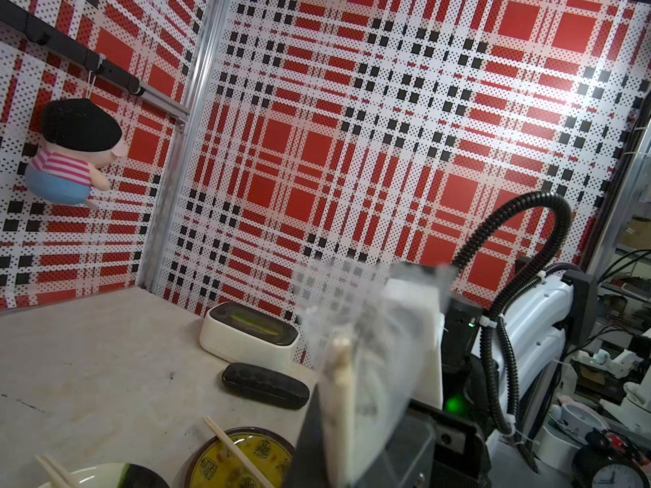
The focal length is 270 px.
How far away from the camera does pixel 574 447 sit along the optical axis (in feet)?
1.807

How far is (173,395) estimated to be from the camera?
445 millimetres

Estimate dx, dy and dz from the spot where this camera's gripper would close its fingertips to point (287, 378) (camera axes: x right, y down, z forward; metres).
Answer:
(-0.075, 0.187, 0.425)

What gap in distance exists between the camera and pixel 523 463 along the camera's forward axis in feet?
1.801

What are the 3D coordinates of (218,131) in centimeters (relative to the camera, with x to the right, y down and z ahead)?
(-28.7, -28.4, 74.9)

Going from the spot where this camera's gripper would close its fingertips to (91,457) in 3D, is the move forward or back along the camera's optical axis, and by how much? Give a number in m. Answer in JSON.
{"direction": "forward", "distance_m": 0.231}

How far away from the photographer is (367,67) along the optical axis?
2.158 ft

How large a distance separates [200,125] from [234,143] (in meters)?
0.111

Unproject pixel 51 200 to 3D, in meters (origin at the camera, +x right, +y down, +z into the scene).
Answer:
(-0.456, -0.069, 0.477)

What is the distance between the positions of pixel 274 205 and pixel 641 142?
785mm

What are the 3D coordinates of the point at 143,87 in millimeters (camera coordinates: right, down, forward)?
(-381, -309, 591)

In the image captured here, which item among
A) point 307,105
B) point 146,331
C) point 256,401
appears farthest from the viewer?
point 307,105

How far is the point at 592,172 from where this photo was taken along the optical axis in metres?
0.559

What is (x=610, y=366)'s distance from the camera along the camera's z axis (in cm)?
86.4

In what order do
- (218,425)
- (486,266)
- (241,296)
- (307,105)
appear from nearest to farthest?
(218,425)
(486,266)
(307,105)
(241,296)

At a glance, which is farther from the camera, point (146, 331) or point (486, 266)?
point (486, 266)

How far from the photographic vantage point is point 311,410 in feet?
0.256

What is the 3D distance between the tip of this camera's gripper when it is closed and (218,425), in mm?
415

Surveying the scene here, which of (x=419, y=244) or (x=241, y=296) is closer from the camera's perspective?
(x=419, y=244)

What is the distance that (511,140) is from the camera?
1.944ft

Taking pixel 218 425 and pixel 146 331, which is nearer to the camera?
pixel 218 425

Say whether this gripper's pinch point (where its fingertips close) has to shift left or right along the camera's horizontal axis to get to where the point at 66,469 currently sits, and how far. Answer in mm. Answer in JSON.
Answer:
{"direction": "left", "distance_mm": 282}

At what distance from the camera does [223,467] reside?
0.357 m

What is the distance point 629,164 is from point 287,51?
789 millimetres

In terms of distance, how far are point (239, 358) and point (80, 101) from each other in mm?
502

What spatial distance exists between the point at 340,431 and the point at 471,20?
0.814 metres

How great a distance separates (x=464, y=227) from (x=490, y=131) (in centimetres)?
21.0
